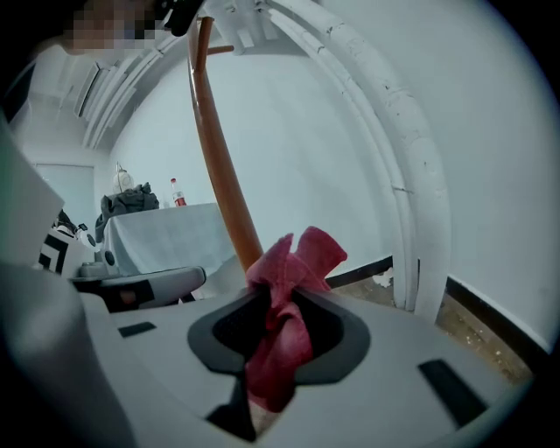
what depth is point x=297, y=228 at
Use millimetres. 643 millimetres
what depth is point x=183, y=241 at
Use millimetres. 418 millimetres
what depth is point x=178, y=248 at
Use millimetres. 396 millimetres
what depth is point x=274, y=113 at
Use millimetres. 552 millimetres
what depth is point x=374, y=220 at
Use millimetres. 588 millimetres
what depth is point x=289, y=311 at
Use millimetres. 89 millimetres
